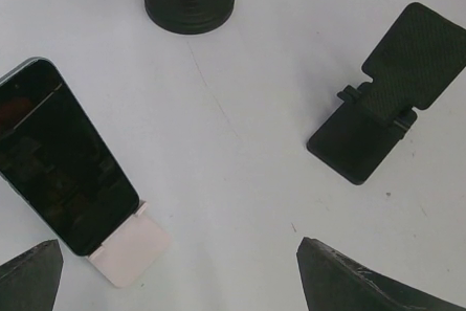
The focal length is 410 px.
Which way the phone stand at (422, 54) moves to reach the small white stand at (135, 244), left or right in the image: left.
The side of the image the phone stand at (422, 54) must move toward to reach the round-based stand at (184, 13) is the left.
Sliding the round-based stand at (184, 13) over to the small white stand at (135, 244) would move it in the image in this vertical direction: down.
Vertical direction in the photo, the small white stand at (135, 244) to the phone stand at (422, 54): up.
